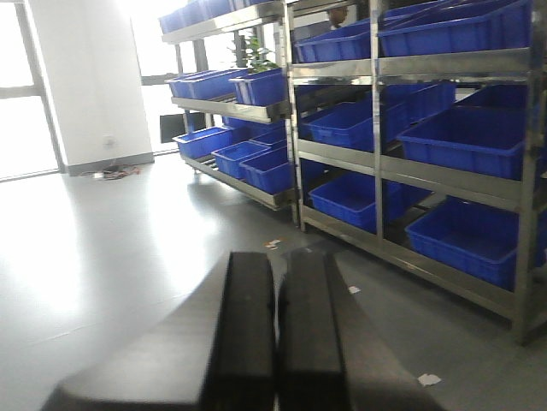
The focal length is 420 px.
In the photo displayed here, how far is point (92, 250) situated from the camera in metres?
2.437

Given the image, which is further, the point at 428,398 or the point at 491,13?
the point at 491,13

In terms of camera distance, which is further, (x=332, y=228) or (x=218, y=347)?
(x=332, y=228)

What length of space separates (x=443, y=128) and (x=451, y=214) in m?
0.395

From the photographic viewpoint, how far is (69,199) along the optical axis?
3.448m

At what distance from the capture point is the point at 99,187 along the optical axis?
146.10 inches

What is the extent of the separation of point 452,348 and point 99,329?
1.325 metres

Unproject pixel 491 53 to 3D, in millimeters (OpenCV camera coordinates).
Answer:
(692, -404, 1305)

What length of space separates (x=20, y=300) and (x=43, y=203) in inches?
64.13

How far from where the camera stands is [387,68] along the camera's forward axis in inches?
65.30

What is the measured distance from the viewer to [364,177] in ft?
7.602

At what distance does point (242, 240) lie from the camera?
2428mm

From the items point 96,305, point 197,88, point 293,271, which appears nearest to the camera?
point 293,271

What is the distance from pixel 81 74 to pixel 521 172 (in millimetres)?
3893

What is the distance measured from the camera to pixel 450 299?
1.737 m

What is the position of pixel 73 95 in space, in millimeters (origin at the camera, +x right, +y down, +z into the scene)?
(-1837, -866, 4088)

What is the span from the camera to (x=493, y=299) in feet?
4.905

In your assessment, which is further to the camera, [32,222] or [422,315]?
[32,222]

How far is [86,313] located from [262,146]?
1.683 m

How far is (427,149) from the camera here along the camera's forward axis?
5.257 feet

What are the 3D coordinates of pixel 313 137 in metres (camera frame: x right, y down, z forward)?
(0.253, -0.254, 2.223)

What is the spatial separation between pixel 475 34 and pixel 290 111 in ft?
3.600

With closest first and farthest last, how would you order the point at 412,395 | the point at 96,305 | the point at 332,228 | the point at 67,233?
the point at 412,395 < the point at 96,305 < the point at 332,228 < the point at 67,233
